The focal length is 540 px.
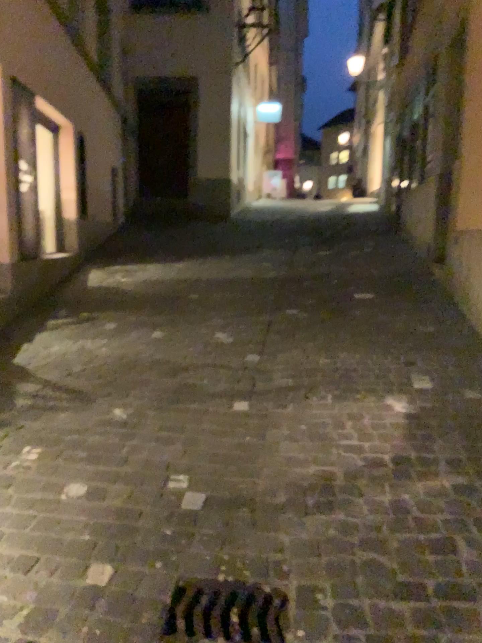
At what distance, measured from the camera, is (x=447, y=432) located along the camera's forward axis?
2602 mm

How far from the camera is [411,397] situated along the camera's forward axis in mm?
2982

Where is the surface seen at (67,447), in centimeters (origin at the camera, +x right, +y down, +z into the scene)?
(-80, 61, 249)

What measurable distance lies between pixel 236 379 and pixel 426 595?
1.82 metres

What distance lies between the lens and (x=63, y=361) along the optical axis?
3469 mm

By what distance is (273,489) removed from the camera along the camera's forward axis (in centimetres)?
221

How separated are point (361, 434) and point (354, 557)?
0.85 m

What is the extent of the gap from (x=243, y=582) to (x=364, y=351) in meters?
2.20

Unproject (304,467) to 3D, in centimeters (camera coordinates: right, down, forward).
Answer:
(28, 67, 236)

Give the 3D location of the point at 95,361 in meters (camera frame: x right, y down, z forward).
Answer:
(-0.94, 0.31, 3.49)

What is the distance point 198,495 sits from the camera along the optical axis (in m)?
2.19

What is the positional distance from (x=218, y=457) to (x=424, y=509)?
0.90m

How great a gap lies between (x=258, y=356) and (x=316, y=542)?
72.3 inches

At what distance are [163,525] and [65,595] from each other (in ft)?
1.43

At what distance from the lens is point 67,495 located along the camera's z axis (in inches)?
84.4

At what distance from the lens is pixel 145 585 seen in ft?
5.66

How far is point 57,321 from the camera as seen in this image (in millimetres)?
4273

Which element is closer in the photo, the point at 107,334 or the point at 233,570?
the point at 233,570

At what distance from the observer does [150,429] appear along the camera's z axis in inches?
106
